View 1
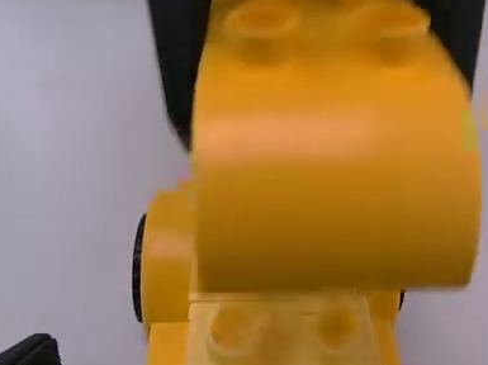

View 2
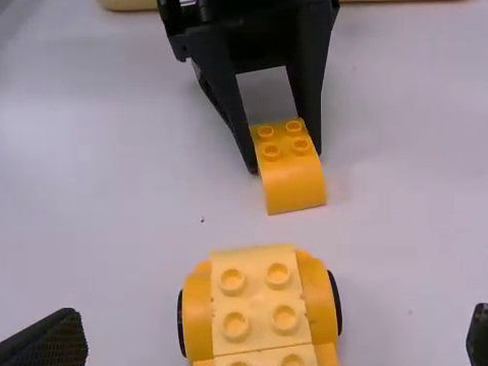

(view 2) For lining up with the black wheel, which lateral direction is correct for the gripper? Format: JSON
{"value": "right"}
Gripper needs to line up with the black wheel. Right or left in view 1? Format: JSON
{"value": "left"}
